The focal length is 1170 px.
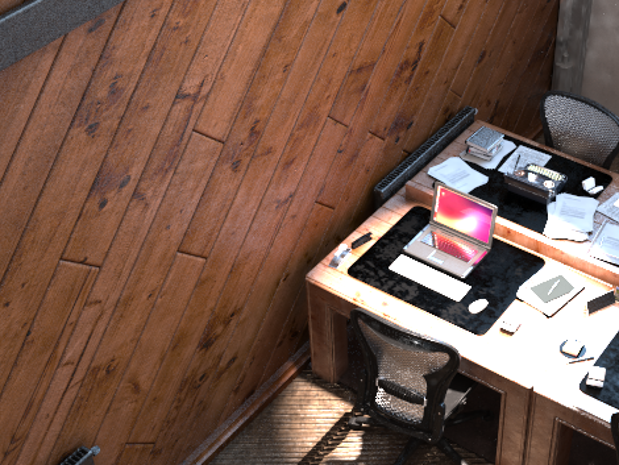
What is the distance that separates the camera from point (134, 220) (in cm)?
503

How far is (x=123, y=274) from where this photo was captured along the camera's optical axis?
511 cm

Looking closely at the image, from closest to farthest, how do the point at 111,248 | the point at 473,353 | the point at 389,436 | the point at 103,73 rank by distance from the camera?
the point at 103,73 → the point at 111,248 → the point at 473,353 → the point at 389,436

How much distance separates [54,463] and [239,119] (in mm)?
1704

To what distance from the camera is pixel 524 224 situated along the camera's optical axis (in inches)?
251

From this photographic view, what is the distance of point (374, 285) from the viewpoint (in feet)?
19.9

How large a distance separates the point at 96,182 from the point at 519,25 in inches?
142

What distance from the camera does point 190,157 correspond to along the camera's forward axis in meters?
5.17

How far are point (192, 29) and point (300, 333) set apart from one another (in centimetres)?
228

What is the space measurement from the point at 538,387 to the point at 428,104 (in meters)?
2.02

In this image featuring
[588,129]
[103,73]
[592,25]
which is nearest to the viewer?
[103,73]

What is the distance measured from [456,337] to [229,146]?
57.7 inches

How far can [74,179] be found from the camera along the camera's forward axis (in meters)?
4.64

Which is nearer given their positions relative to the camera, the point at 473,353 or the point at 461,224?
the point at 473,353

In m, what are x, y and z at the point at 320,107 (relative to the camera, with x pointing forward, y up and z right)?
(5.86, 0.62, 0.06)

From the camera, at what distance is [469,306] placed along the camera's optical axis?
5.88 m

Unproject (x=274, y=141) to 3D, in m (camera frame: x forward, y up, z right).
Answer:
(5.64, 0.43, -0.16)

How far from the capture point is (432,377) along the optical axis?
18.0ft

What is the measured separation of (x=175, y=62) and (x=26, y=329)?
3.99ft

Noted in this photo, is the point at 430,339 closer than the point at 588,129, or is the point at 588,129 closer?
the point at 430,339

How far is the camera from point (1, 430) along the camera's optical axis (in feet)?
16.0

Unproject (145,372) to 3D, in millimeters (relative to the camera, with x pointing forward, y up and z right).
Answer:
(5521, -644, -748)
